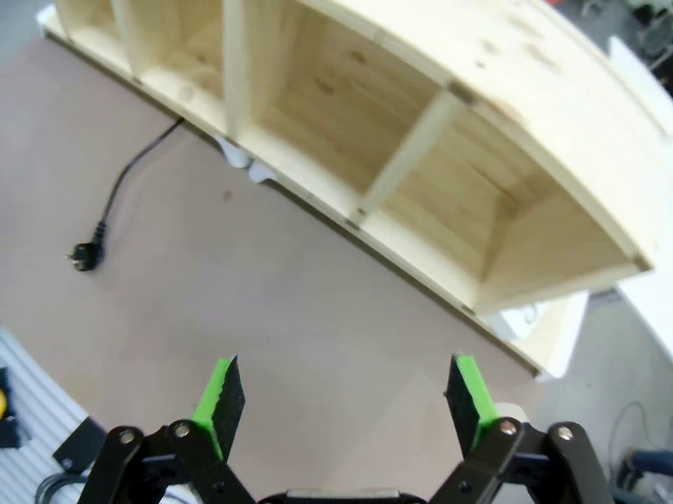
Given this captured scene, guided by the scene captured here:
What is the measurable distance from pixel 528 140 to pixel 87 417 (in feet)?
2.268

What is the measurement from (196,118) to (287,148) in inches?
5.27

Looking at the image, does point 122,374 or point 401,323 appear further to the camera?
point 401,323

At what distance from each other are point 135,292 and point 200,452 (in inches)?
16.83

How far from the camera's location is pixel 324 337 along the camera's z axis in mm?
495

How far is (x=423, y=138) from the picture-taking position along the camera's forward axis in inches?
11.00

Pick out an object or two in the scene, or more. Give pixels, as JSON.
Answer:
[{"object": "cable", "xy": [122, 175]}]

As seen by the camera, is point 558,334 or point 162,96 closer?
point 162,96

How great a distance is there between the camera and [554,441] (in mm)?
83

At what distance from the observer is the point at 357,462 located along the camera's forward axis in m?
0.462

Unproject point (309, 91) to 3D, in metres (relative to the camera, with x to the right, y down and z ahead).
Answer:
(-0.038, -0.240, 0.501)

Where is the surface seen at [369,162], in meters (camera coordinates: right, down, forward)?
(0.044, -0.134, 0.498)

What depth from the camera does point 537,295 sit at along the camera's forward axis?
361mm

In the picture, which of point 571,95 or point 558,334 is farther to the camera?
point 558,334

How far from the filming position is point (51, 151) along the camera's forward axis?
17.97 inches

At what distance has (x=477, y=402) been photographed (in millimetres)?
104

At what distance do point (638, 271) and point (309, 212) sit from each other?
0.413 m

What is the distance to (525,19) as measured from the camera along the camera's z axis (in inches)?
10.30
